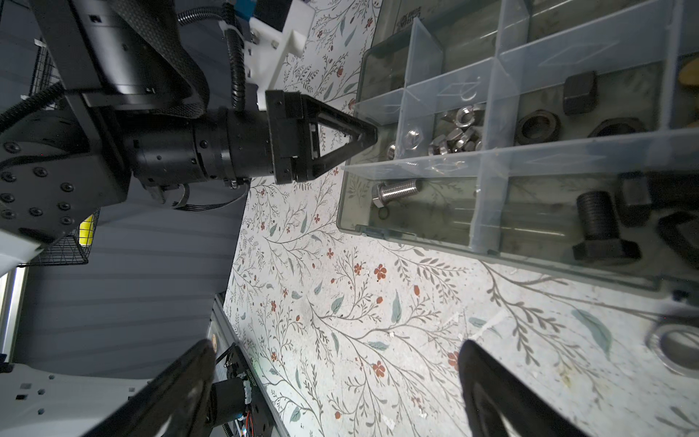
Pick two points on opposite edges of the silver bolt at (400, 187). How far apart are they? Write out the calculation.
True size ≈ 5.2 cm
Edge pixels: (372, 199), (418, 181)
Size in pixels = √((418 − 372)² + (199 − 181)²) = 49 px
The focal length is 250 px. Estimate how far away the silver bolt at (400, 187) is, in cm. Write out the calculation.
Distance from the camera = focal length × true size ÷ size in pixels = 250 × 5.2 ÷ 49 = 26.5 cm
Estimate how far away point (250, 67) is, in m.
0.209
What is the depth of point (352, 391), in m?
0.287
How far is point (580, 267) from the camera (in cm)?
15.8
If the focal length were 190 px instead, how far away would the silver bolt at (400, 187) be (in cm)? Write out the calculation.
Distance from the camera = focal length × true size ÷ size in pixels = 190 × 5.2 ÷ 49 = 20.2 cm
